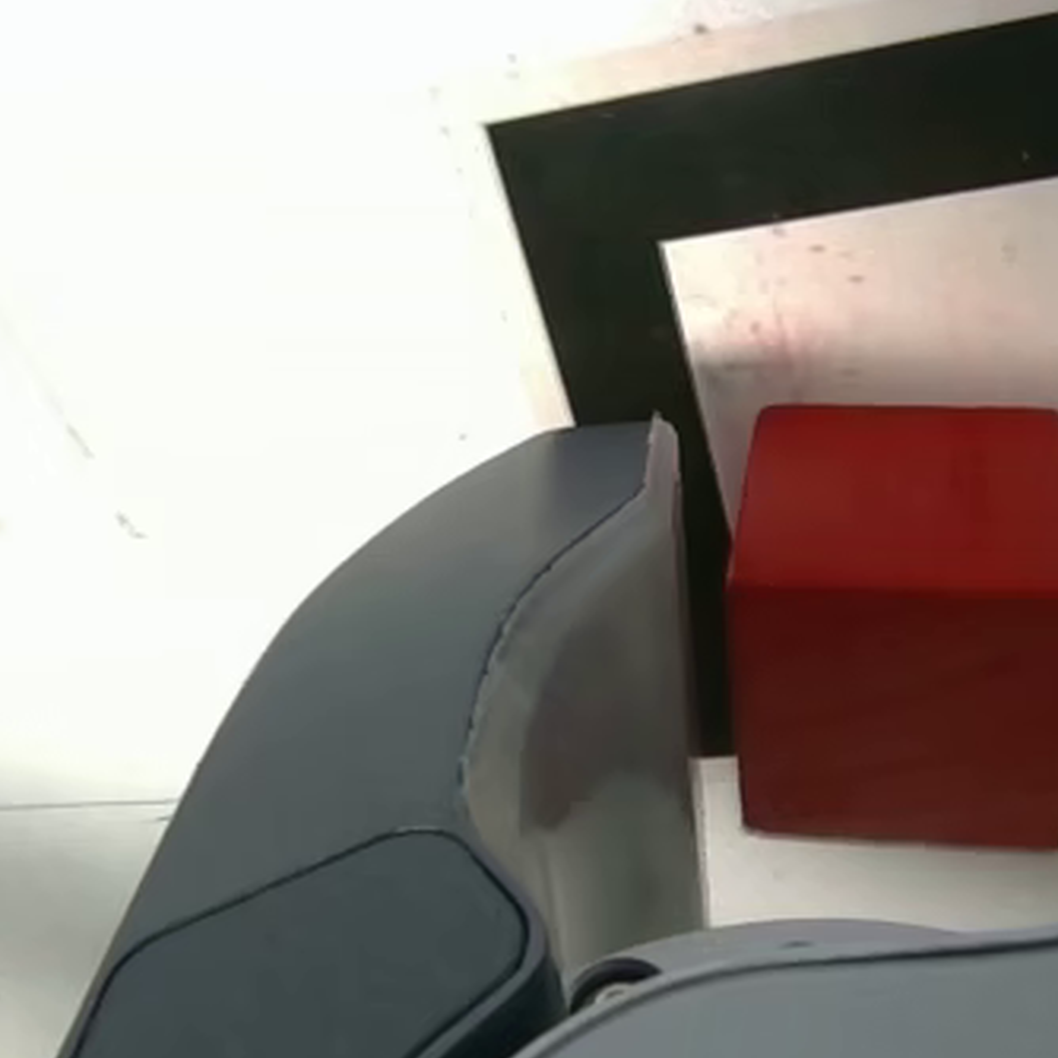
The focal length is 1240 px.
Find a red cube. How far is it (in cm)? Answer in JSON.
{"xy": [913, 587], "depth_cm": 13.3}
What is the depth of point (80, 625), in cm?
21.1
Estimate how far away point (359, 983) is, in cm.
6.8
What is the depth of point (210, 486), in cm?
18.9
